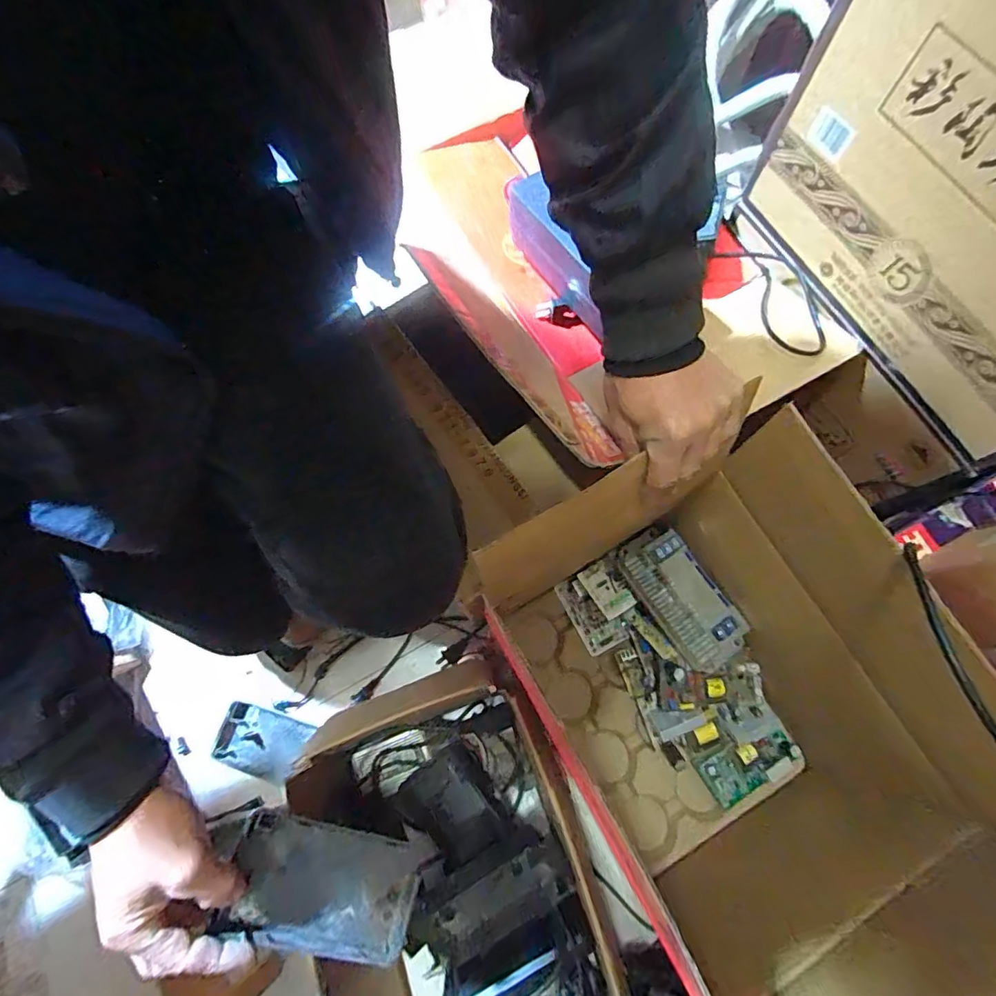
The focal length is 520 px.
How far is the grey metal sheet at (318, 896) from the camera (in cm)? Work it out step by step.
Opposite edges: (210, 833), (419, 883)
Actual size ≈ 17.6 cm
Size in the image = √((419 - 210)² + (883 - 833)²) = 215 px
Distance = focal length × actual size / size in the image = 520 × 17.6 / 215 = 42.6 cm
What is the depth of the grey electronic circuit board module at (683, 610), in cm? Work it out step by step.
Opposite edges: (635, 538), (732, 662)
Actual size ≈ 19.4 cm
Size in the image = √((732 - 635)² + (662 - 538)²) = 157 px
Distance = focal length × actual size / size in the image = 520 × 19.4 / 157 = 64.3 cm
